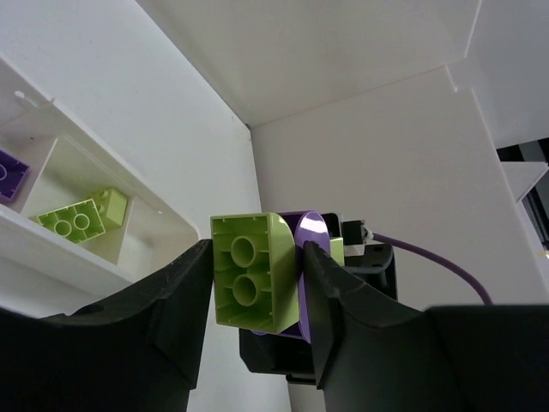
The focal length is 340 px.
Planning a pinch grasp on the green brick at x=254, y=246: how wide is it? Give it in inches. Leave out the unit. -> 1.4
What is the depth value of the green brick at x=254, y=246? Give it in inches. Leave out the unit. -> 5.4
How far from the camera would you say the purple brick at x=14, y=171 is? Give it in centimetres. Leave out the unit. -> 23.0
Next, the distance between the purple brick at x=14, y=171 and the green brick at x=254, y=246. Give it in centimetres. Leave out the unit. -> 20.1
